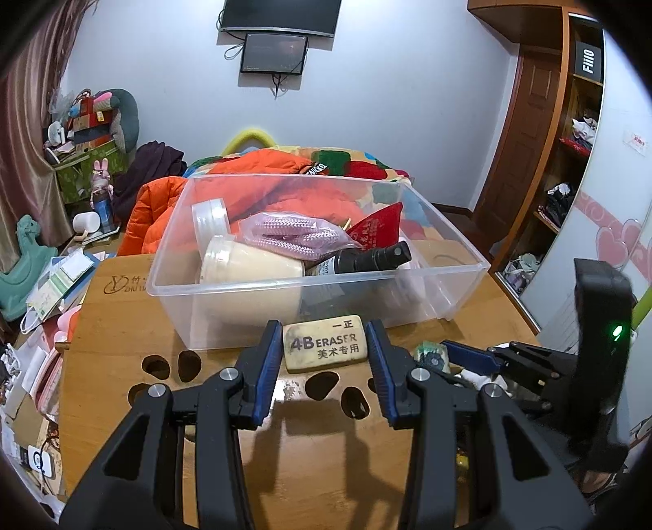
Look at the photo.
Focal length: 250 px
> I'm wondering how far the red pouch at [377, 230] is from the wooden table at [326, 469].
~18.7 cm
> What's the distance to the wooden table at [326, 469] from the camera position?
~11.9 cm
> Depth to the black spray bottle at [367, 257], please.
~16.4 cm
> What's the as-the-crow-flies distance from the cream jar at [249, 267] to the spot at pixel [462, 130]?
~234.2 cm
